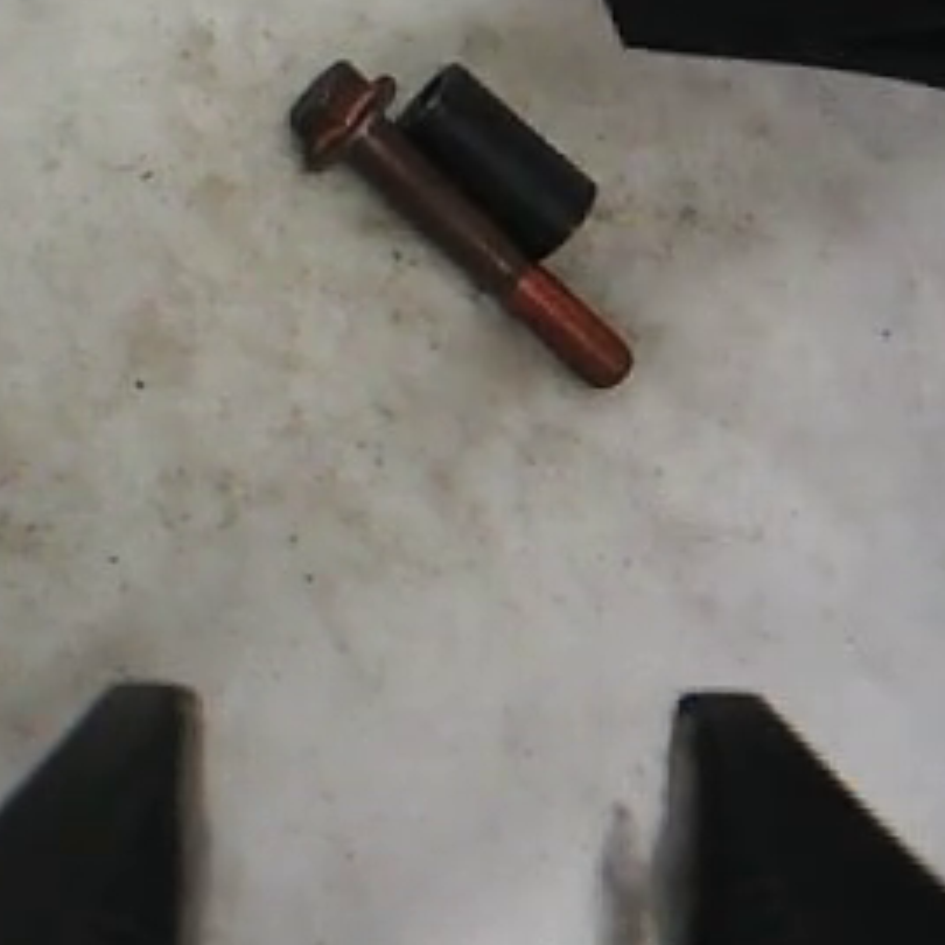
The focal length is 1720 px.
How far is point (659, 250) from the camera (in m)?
0.32
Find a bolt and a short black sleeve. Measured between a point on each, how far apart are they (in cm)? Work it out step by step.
Bolt: at (460, 222), depth ≈ 28.6 cm
Short black sleeve: at (491, 155), depth ≈ 28.7 cm
Gap across the image ≈ 1.2 cm
Depth gap = 28.7 − 28.6 = 0.1 cm
Straight-line distance = √(gap across the image² + depth gap²) = √(1.2² + 0.1²) = 1.2 cm
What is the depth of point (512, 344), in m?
0.30
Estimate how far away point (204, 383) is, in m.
0.27
